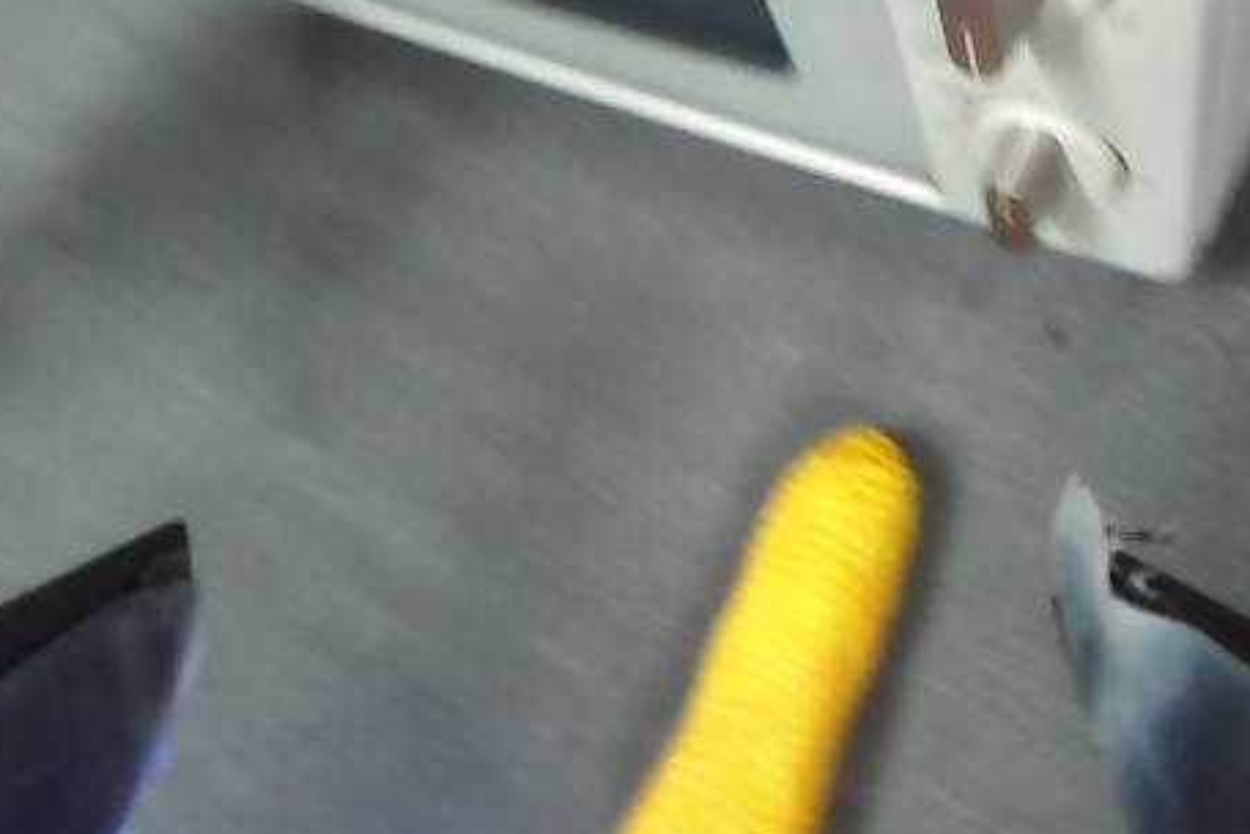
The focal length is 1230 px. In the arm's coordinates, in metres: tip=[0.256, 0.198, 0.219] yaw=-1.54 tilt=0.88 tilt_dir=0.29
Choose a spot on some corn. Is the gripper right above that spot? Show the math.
Corn: at (796, 668)
Where the gripper would land: (875, 784)
Error right in the picture ≈ -0.014 m
Error up in the picture ≈ 0.024 m
Picture right, in the arm's axes = (cos(yaw), sin(yaw)) = (cos(-1.54), sin(-1.54)) = (0.031, -1.000)
Picture up, in the arm's axes = (-sin(yaw), cos(yaw)) = (1.000, 0.031)
Move = error right × picture right + error up × picture up = -0.014 × (0.031, -1.000) + 0.024 × (1.000, 0.031) = (0.024, 0.015) m
New position = tip + move = (0.256, 0.198) + (0.024, 0.015) = (0.280, 0.213) m
Length of the move = √(0.024² + 0.015²) = 0.028 m
Lined up (within 0.02 m)? 0.028 ≥ 0.02, so no
